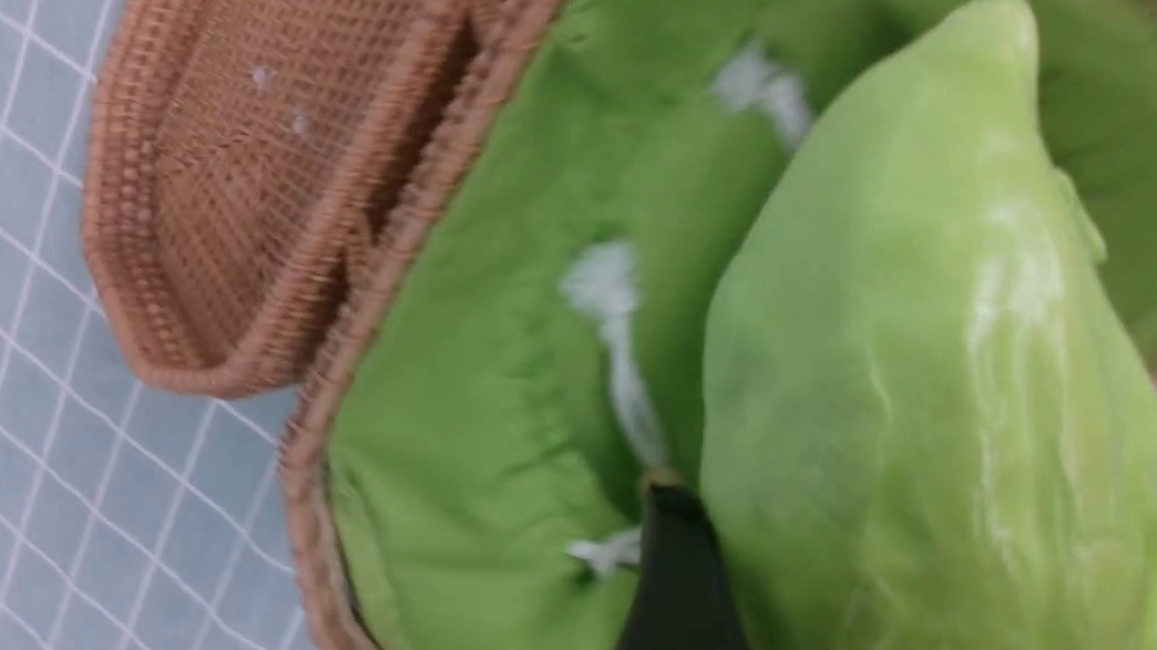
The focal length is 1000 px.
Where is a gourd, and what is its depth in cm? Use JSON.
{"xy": [934, 402], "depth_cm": 8.4}
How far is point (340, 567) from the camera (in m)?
0.274
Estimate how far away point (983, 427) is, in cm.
8.2
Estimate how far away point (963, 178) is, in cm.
9.0
